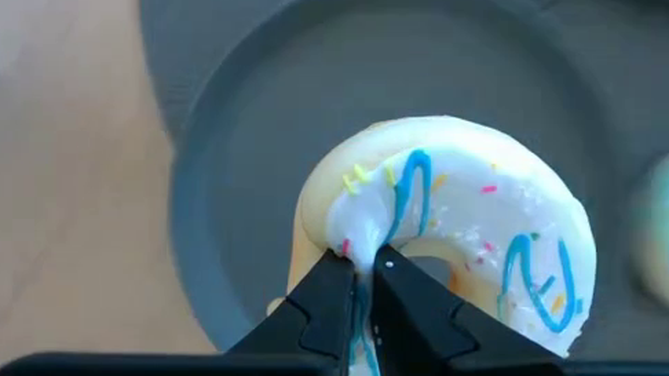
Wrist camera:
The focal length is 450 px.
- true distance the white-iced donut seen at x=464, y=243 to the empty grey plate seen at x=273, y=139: 116 mm
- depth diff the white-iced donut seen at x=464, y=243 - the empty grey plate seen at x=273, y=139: -92 mm
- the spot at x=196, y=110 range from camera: 202 mm
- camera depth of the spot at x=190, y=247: 188 mm
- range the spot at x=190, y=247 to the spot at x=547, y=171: 140 mm
